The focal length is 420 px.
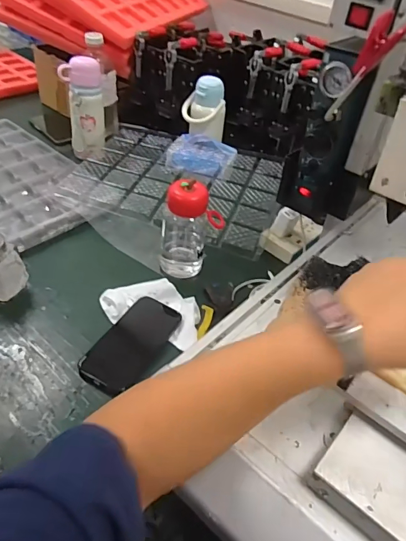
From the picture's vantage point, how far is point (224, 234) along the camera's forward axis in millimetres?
785

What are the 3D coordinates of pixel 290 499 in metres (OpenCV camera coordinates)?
(0.072, 0.188, 0.348)

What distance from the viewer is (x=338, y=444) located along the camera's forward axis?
1.195 feet

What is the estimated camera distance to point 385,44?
0.426m

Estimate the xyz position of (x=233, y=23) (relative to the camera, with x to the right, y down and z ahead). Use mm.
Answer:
(102, -821, 1408)

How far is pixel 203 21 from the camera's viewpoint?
130.7cm

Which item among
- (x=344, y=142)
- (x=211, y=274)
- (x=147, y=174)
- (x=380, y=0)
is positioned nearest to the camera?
(x=380, y=0)

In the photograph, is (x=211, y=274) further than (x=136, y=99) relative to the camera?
No

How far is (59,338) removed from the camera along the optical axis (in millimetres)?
625

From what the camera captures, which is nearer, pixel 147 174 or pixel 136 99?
pixel 147 174

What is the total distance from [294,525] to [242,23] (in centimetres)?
147.6

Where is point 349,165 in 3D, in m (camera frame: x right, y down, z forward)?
(0.216, -0.155, 0.625)

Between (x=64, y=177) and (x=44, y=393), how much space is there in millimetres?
471

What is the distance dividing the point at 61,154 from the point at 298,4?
0.916 metres

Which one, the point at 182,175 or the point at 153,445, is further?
the point at 182,175

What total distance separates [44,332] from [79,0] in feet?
2.621

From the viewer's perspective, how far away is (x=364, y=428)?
1.229ft

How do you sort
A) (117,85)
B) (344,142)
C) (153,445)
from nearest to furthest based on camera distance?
(153,445)
(344,142)
(117,85)

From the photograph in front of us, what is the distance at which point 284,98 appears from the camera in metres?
0.964

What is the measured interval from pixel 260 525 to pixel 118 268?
1.565ft

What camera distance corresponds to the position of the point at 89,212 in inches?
32.25

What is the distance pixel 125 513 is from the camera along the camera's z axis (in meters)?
0.277

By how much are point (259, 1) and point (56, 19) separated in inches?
27.17
